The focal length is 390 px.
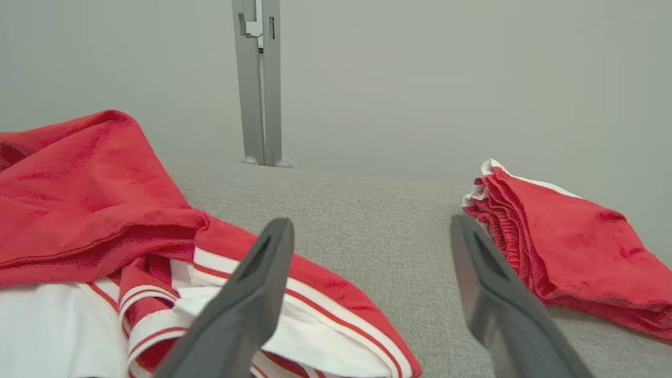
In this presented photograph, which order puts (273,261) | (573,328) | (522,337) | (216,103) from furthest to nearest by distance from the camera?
(216,103) > (573,328) > (273,261) > (522,337)

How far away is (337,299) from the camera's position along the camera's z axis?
0.254 m

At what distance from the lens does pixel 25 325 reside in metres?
0.243

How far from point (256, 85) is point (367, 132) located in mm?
218

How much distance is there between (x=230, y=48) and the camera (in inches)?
27.43

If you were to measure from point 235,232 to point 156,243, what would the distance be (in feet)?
0.167

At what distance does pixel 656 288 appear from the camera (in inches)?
10.38

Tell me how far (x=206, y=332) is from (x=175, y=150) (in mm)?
794

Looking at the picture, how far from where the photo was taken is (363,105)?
2.342 feet

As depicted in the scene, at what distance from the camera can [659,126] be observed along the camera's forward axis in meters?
0.662

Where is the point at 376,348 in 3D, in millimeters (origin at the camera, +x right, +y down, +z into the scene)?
(23, 92, 223)

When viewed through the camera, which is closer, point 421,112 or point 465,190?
point 465,190

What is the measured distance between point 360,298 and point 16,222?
0.260 m

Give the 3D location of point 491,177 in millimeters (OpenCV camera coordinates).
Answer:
(143, -11, 355)

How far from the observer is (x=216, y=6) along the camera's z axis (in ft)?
2.193

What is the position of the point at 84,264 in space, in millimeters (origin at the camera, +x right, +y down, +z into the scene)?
(-170, 51, 270)

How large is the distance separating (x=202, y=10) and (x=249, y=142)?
0.241 metres

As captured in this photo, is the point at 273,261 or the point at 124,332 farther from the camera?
the point at 124,332

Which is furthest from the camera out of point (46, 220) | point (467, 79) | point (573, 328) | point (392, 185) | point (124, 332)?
point (467, 79)

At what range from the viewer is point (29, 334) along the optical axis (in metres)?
0.238

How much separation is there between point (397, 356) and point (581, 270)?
158 millimetres

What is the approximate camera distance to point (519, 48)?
635 mm

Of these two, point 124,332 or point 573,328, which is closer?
point 124,332
